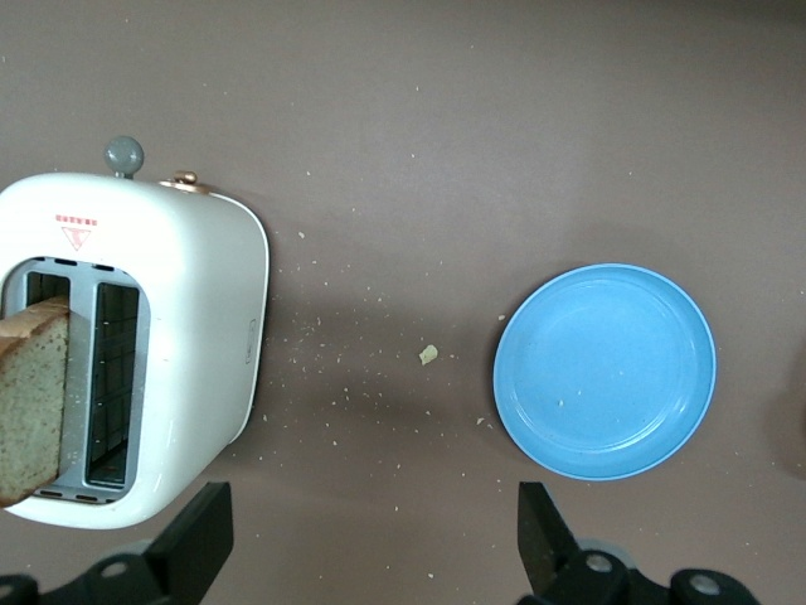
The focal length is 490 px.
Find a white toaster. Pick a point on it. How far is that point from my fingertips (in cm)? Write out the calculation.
Where the fingertips would meet: at (376, 492), depth: about 16.4 cm
White toaster: at (160, 265), depth: about 28.2 cm
Ahead = object depth - fingertip depth = 28.2 - 16.4 = 11.8 cm
Right of the fingertips: about -13.3 cm
Down from the fingertips: about -8.7 cm
Straight-line distance = sqrt(ahead^2 + right^2 + down^2) = sqrt(11.8^2 + (-13.3)^2 + (-8.7)^2) = 19.8 cm
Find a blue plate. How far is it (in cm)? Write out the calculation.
Position in the image: (606, 371)
Edges: (494, 372), (714, 372)
Size in pixels = 714 - 494 = 220 px
True size: about 19.8 cm
Distance = focal length * true size / size in pixels = 490 * 19.8 / 220 = 44.1 cm
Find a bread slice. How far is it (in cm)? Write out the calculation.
Position in the image: (34, 333)
Edges: (34, 304), (34, 489)
Size in pixels = 489 - 304 = 185 px
True size: about 10.8 cm
Distance = focal length * true size / size in pixels = 490 * 10.8 / 185 = 28.6 cm
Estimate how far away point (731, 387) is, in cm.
45.9
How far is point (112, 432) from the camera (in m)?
0.325
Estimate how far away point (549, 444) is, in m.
0.457
